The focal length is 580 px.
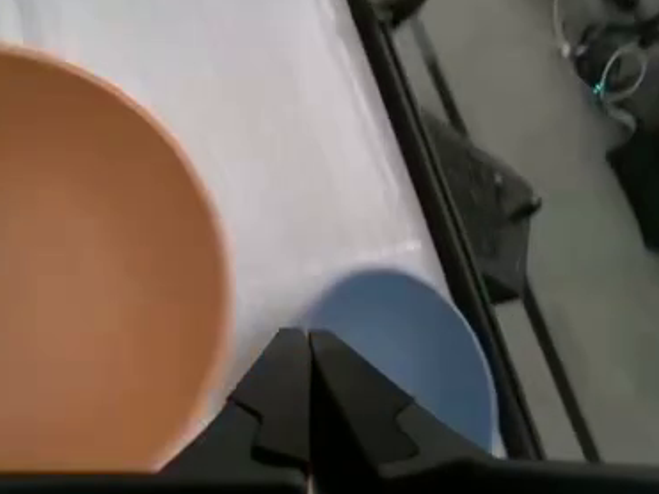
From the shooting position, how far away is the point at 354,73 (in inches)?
22.40

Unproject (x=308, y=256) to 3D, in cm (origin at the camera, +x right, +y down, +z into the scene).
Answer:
(-1.9, 0.8, 46.6)

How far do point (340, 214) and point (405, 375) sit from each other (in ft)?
0.517

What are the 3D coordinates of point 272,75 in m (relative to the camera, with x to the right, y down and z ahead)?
(-0.052, -0.152, 0.507)

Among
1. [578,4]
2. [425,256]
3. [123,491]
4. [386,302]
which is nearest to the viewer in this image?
[123,491]

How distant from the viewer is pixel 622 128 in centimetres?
287.7

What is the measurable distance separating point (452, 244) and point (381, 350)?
0.172 meters

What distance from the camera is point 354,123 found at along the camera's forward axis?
0.546 metres

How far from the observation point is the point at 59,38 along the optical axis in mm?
380

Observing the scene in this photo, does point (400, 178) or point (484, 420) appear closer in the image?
point (484, 420)

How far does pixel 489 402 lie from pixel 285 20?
378mm

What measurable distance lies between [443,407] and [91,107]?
29.5 cm

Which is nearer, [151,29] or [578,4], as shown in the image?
[151,29]

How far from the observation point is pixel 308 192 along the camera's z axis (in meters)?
0.488

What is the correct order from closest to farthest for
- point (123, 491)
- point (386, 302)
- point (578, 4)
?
point (123, 491) → point (386, 302) → point (578, 4)

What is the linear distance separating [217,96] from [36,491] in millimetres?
460

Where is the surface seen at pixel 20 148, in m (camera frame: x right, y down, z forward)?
(-0.139, -0.045, 0.239)

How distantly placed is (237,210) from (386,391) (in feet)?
1.218

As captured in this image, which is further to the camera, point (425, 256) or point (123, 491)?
point (425, 256)

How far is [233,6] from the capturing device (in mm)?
504

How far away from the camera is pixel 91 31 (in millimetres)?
398

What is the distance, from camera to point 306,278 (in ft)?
1.498

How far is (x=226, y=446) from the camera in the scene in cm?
6.1
